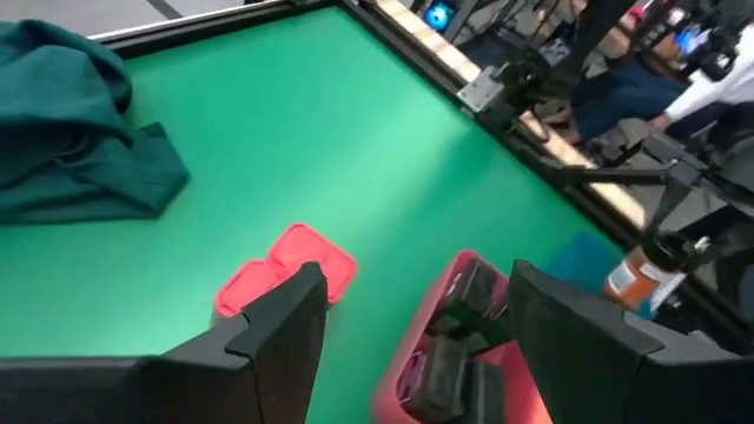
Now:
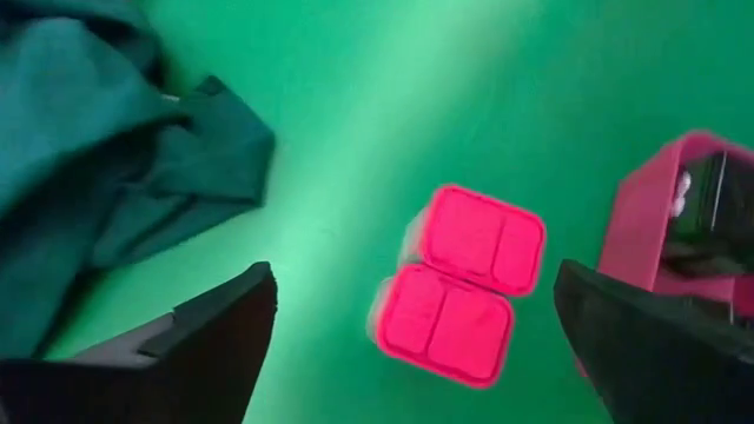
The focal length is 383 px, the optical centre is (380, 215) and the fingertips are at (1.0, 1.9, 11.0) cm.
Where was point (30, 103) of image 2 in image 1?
[19, 80]
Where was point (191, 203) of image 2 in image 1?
[102, 196]
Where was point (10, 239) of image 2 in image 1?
out of view
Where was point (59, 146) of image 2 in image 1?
[28, 111]
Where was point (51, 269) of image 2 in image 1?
out of view
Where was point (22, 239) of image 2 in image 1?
out of view
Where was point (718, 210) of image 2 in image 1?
[468, 290]
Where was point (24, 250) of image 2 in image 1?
out of view
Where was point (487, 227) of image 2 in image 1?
[317, 253]
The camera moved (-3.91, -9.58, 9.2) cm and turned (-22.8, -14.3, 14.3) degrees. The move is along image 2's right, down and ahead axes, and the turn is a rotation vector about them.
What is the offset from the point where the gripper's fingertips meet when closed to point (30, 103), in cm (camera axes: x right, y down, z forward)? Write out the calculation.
Match in image 1: (19, 80)
Lens distortion: small
With the camera's turn undone = (19, 80) rotated by (22.8, 14.3, -14.3) degrees = (86, 14)
Disparity in y = 14 - 103 = -89 px
Pixels from centre = 14 - 215 = -201 px
Depth = (focal length * move down - pixels from centre * move ahead) / disparity = (383 * (-9.58) - (-201) * 9.2) / (-89) = (-3669.14 - (-1849.2)) / (-89) = -1819.94 / (-89) = 20.4 cm
Right of the camera ≈ -18.9 cm
Down from the camera ≈ -6.1 cm
Offset = (right, down, depth) - fingertips = (-18.9, -6.1, 20.4) - (1.0, 1.9, 11.0) = (-19.9, -8.0, 9.4) cm
If I closed now, would that point be between the fingertips? no
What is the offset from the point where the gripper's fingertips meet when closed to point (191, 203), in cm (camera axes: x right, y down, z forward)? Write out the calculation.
Match in image 1: (102, 196)
Lens distortion: small
With the camera's turn undone = (102, 196) rotated by (22.8, 14.3, -14.3) degrees = (201, 103)
Disparity in y = 103 - 203 = -100 px
Pixels from centre = 103 - 215 = -112 px
Depth = (focal length * move down - pixels from centre * move ahead) / disparity = (383 * (-9.58) - (-112) * 9.2) / (-100) = (-3669.14 - (-1030.4)) / (-100) = -2638.74 / (-100) = 26.4 cm
Right of the camera = (x - centre x) * depth / focal length = (191 - 380) * 26.4 / 383 = -13.0 cm
Down from the camera = (y - centre y) * depth / focal length = (203 - 215) * 26.4 / 383 = -0.8 cm
Offset = (right, down, depth) - fingertips = (-13.0, -0.8, 26.4) - (1.0, 1.9, 11.0) = (-14.0, -2.7, 15.4) cm
If I closed now, would that point be between the fingertips? no
